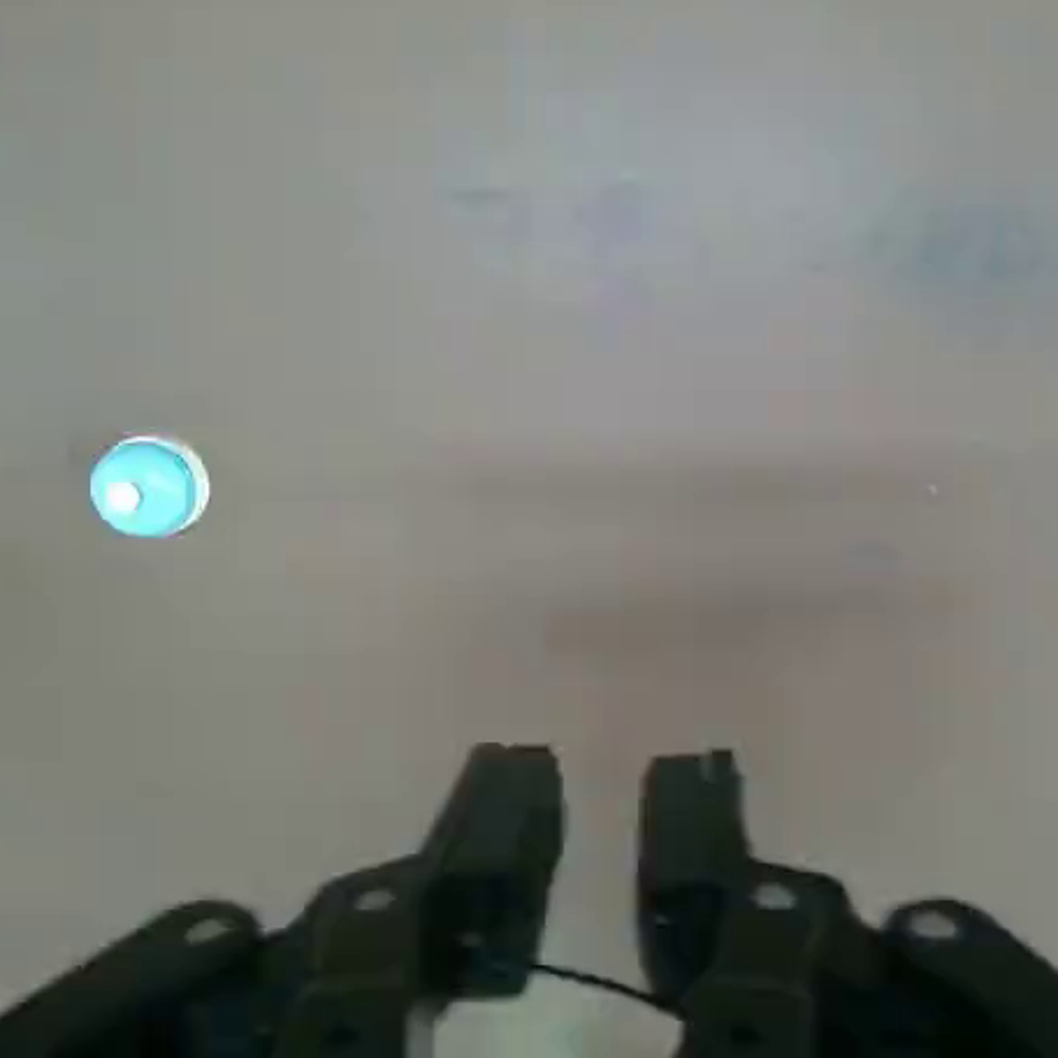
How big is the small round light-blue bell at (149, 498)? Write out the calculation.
Actual size ≈ 6.1 cm
Opposite edges: (149, 437), (149, 537)
Size in pixels = 537 − 437 = 100 px
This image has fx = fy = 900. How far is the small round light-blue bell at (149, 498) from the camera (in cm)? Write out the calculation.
Distance = focal length × actual size / size in pixels = 900 × 6.1 / 100 = 54.9 cm
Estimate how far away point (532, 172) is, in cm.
52.6
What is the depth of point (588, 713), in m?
0.603
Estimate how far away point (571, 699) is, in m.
0.600
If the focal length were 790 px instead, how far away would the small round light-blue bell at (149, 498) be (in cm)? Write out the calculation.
Distance = focal length × actual size / size in pixels = 790 × 6.1 / 100 = 48.2 cm
